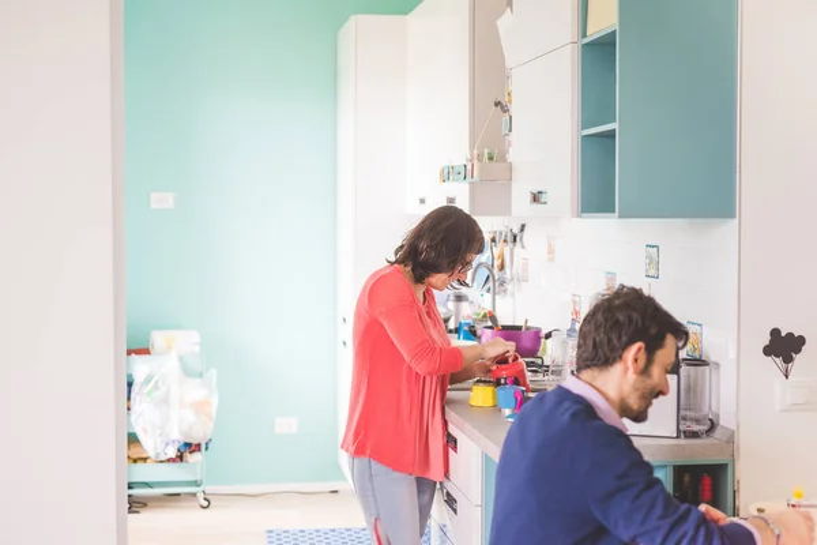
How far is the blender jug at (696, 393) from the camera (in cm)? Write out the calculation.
Endpoints: (698, 359), (698, 436)
Physical size ~ 19.6 cm
Size in the image = 436 - 359 = 77 px
Focal length ~ 1150 px
Distance from the camera = focal length * physical size / size in the image = 1150 * 19.6 / 77 = 292.7 cm
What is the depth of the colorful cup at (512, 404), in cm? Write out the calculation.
Endpoints: (510, 384), (510, 421)
Physical size ~ 10.5 cm
Size in the image = 421 - 384 = 37 px
Distance from the camera = focal length * physical size / size in the image = 1150 * 10.5 / 37 = 326.4 cm
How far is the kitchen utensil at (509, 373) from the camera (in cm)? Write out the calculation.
Endpoints: (490, 374), (527, 374)
Physical size ~ 10.9 cm
Size in the image = 527 - 490 = 37 px
Distance from the camera = focal length * physical size / size in the image = 1150 * 10.9 / 37 = 338.8 cm
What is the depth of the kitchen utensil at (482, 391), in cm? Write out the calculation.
Endpoints: (468, 397), (496, 397)
Physical size ~ 7.9 cm
Size in the image = 496 - 468 = 28 px
Distance from the camera = focal length * physical size / size in the image = 1150 * 7.9 / 28 = 324.5 cm
